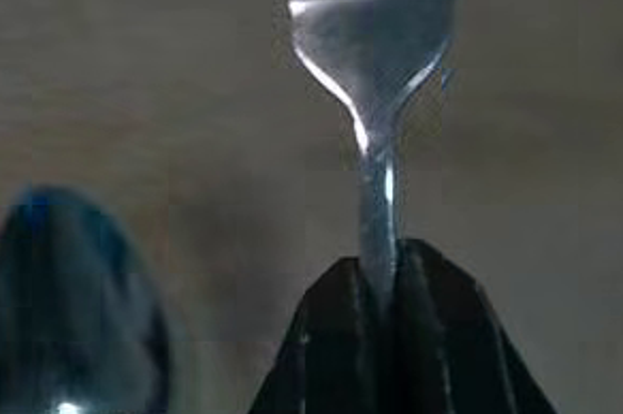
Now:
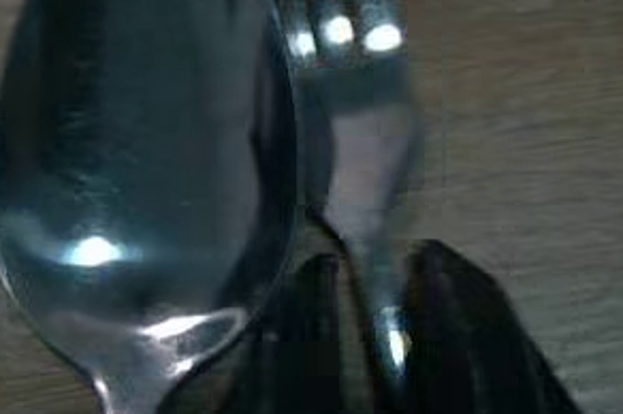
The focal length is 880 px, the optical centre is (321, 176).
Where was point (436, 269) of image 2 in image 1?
on the gripper
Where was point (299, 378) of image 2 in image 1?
on the gripper
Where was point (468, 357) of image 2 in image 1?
on the gripper
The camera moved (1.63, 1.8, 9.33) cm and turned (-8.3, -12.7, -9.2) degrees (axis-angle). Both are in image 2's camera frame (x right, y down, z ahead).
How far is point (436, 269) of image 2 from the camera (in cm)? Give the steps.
Match in image 1: it moves with the camera, so can't triangulate
Estimated depth ≈ 9.1 cm
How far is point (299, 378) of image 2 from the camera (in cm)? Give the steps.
Match in image 1: it moves with the camera, so can't triangulate
Estimated depth ≈ 8.1 cm
